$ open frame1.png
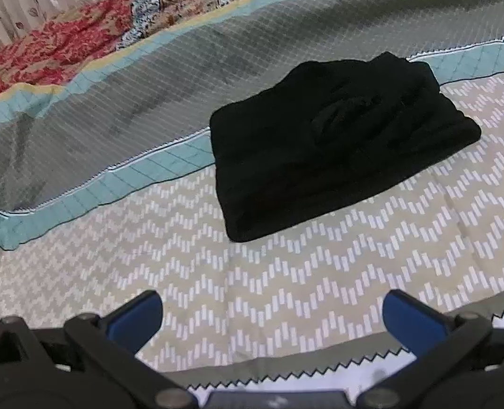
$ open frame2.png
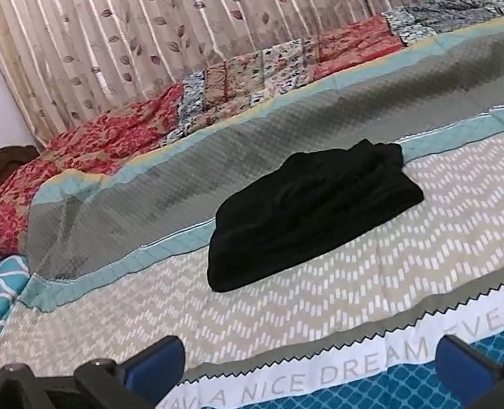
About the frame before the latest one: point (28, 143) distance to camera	66.1 cm
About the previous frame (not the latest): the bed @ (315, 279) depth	29.7 cm
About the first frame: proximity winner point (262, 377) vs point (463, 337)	point (463, 337)
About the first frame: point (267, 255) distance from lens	33.3 cm
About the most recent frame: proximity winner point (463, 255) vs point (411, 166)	point (463, 255)
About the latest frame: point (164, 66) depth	144.2 cm
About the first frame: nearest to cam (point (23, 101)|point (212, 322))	point (212, 322)
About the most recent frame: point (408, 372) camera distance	25.1 cm
